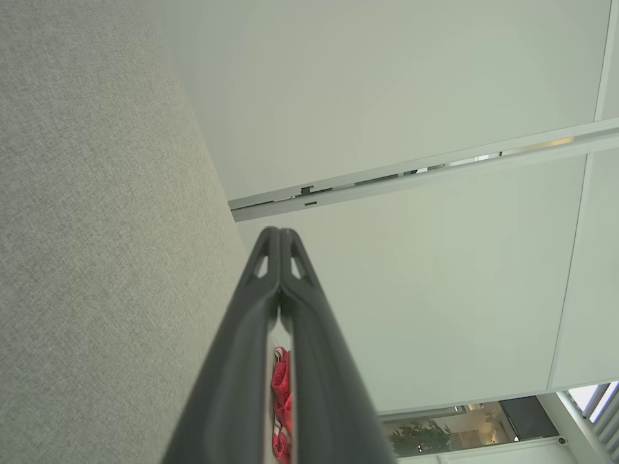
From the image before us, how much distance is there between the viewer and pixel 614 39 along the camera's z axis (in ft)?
2.332

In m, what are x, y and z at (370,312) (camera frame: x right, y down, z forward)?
(0.205, 0.275, 1.120)

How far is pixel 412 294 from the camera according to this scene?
108.0 centimetres

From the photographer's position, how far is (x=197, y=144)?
390 millimetres

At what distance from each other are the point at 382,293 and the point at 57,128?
1022 mm

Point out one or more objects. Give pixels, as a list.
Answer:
- garment (279, 400)

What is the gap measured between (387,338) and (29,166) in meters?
1.188

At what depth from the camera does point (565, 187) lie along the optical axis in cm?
90.3

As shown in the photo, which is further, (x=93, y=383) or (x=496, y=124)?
(x=496, y=124)

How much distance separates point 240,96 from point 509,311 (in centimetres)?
108.4

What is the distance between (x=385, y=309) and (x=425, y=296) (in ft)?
0.445

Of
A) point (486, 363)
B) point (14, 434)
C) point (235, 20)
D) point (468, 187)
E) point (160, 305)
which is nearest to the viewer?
point (14, 434)

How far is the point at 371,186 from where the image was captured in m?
0.894

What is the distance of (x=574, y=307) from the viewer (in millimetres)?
1126

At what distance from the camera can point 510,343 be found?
1194mm

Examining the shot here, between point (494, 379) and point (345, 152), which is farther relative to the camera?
point (494, 379)

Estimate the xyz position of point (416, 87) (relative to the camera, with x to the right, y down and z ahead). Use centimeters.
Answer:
(25.3, -34.6, 77.2)

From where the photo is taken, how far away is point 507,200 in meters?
0.920
